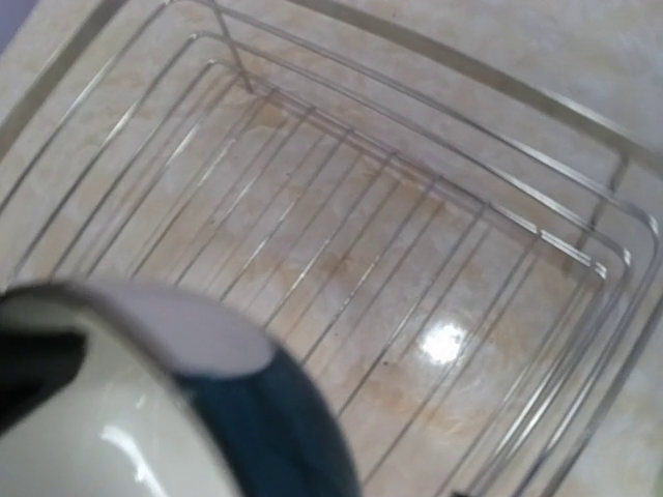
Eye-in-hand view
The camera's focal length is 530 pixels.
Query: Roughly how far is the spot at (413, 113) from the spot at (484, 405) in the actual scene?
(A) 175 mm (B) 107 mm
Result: A
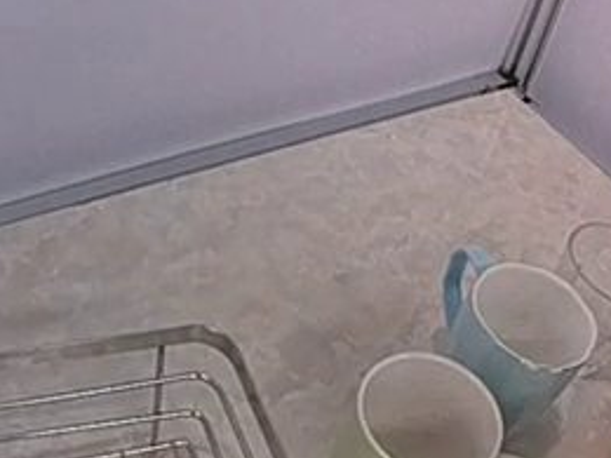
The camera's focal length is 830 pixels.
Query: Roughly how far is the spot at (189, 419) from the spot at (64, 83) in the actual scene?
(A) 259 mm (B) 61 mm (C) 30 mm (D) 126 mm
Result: A
